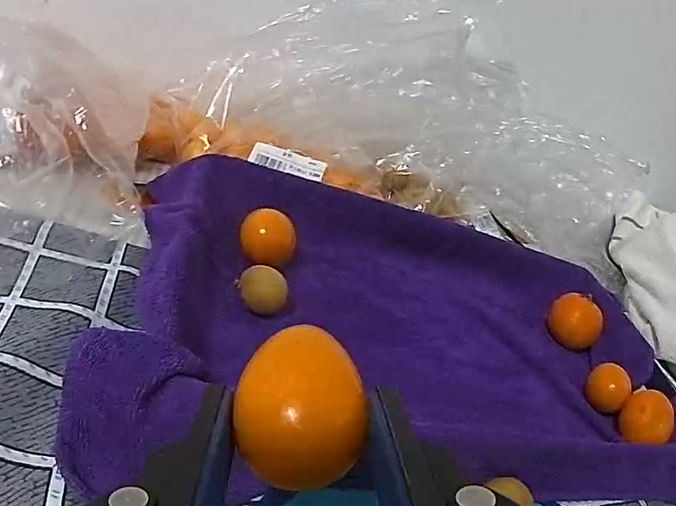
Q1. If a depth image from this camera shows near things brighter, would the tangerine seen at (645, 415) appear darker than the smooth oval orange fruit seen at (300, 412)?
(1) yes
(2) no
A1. 1

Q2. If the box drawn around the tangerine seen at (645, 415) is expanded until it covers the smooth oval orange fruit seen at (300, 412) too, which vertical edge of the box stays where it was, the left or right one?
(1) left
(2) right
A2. 2

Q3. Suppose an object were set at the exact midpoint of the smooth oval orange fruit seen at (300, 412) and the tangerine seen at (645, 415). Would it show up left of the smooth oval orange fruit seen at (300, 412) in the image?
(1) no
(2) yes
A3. 1

